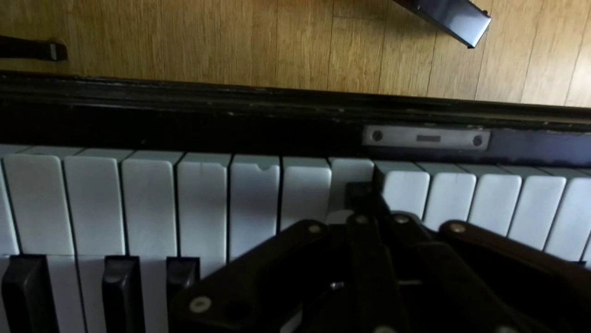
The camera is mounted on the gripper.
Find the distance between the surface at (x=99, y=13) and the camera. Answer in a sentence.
The photo places the surface at (x=99, y=13) at a depth of 0.794 m.
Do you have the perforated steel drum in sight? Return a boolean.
false
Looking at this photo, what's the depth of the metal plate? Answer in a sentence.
The estimated depth of the metal plate from the camera is 0.177 m.
